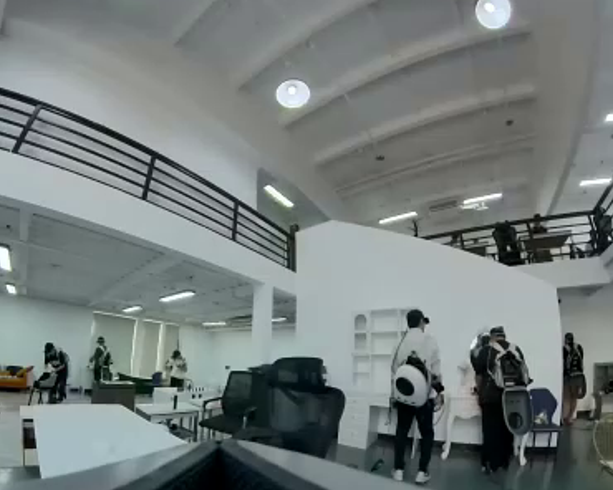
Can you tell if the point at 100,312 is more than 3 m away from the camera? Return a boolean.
true
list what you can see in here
I can see people with backpacks, office chairs, white tables, a white shelf unit, railings and ceiling lights.
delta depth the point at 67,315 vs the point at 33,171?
2.6 m
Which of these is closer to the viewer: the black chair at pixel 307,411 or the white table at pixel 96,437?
the white table
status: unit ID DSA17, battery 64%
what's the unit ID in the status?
The unit ID is DSA17.
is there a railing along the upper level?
Yes, a dark railing runs along the upper level.
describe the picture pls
It's a wide view of a bright white two-level room with a curved ceiling, where several people stand around among tables and chairs.
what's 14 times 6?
14 times 6 is 84.
